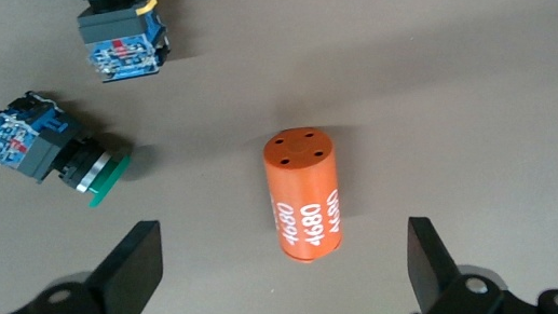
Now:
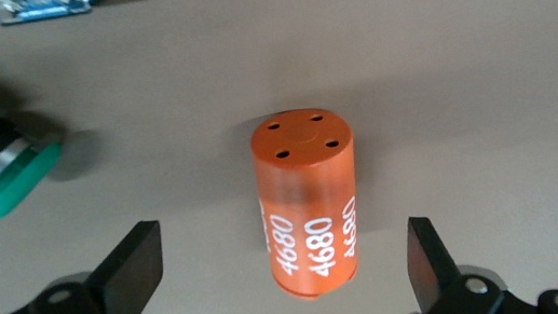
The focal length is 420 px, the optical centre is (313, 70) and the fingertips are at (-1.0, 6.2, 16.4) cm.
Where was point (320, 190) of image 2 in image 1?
[311, 185]
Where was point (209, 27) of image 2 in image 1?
[234, 74]
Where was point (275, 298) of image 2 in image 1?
[283, 261]
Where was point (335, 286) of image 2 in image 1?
[324, 253]
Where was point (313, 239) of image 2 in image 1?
[307, 218]
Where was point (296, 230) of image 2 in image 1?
[295, 212]
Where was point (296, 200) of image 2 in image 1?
[295, 192]
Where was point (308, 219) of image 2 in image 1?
[303, 205]
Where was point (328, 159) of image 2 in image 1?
[316, 164]
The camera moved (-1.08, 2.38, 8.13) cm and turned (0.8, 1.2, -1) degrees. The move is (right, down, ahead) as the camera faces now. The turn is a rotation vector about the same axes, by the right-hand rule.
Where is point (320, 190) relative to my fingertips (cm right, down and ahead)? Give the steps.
In image 1: (311, 185)
Lens distortion: small
Without the rotation = (311, 185) rotated by (-0.8, -1.2, 1) degrees = (300, 191)
Parallax in x = 300 − 320 = -20 px
Pixels from centre = 300 − 313 = -13 px
Depth = (focal length × move right − pixels from centre × move ahead) / parallax = (420 × (-1.08) − (-13) × 8.13) / (-20) = (-453.6 − (-105.69)) / (-20) = -347.91 / (-20) = 17.4 cm
Right of the camera = (x − centre x) × depth / focal length = (320 − 313) × 17.4 / 420 = 0.3 cm
Down from the camera = (y − centre y) × depth / focal length = (190 − 70) × 17.4 / 420 = 5.0 cm
Offset = (right, down, depth) − fingertips = (0.3, 5.0, 17.4) − (-1.0, 6.2, 16.4) = (1.3, -1.2, 1.0) cm
Would the fingertips close on that exact spot? maybe
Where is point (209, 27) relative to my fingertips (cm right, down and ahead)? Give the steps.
In image 1: (234, 74)
Lens distortion: small
Without the rotation = (234, 74) rotated by (-0.8, -1.2, 1) degrees = (225, 78)
Parallax in y = 78 − 27 = 51 px
Pixels from centre = 78 − 70 = 8 px
Depth = (focal length × move down − pixels from centre × move ahead) / parallax = (420 × 2.38 − 8 × 8.13) / 51 = (999.6 − 65.04) / 51 = 934.56 / 51 = 18.3 cm
Right of the camera = (x − centre x) × depth / focal length = (209 − 313) × 18.3 / 420 = -4.5 cm
Down from the camera = (y − centre y) × depth / focal length = (27 − 70) × 18.3 / 420 = -1.9 cm
Offset = (right, down, depth) − fingertips = (-4.5, -1.9, 18.3) − (-1.0, 6.2, 16.4) = (-3.5, -8.1, 1.9) cm
Would the fingertips close on that exact spot? no
